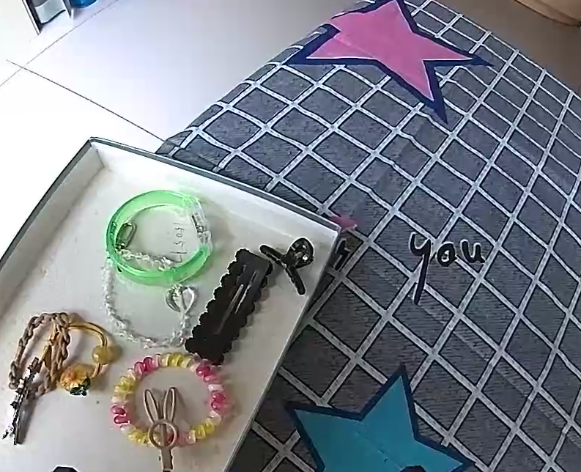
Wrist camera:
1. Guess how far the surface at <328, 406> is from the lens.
27.6 centimetres
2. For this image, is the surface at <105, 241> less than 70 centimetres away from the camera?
yes
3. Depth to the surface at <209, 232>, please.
32.2 centimetres
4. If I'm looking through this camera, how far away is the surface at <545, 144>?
42.1 centimetres
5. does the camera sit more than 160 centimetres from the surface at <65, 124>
no
